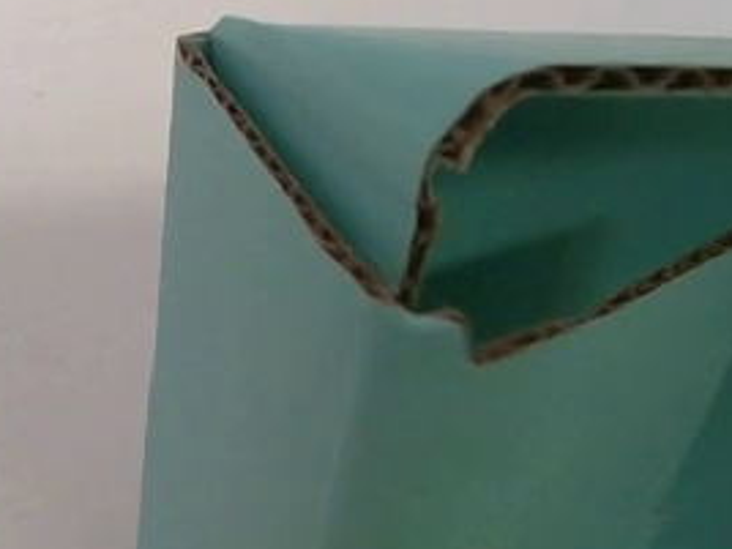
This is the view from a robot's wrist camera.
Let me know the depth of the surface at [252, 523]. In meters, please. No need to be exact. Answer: Approx. 0.08 m.
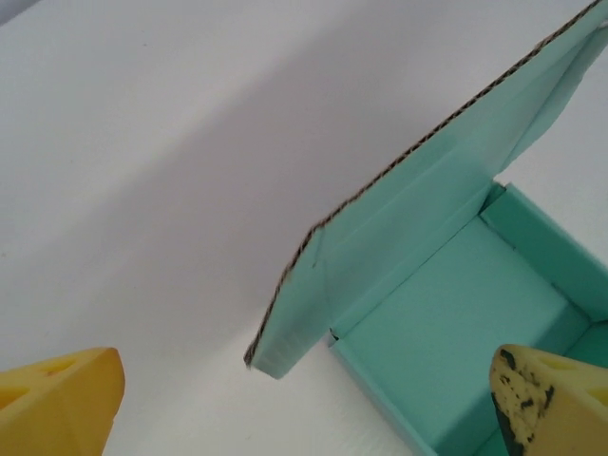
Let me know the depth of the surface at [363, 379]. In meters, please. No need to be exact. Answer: Approx. 0.22 m.
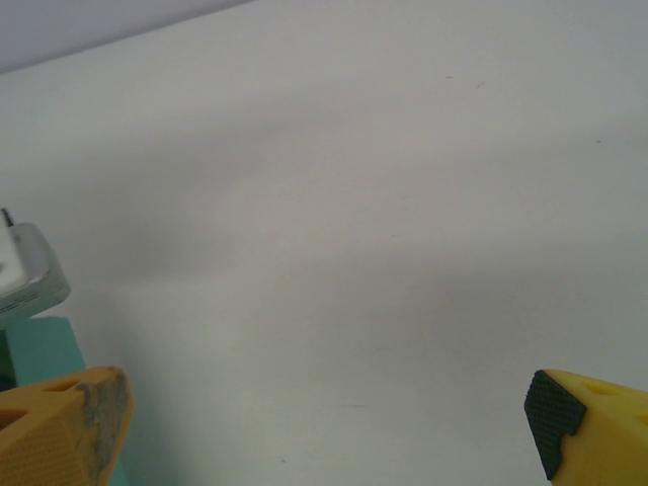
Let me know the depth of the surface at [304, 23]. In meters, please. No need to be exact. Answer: Approx. 0.45 m.
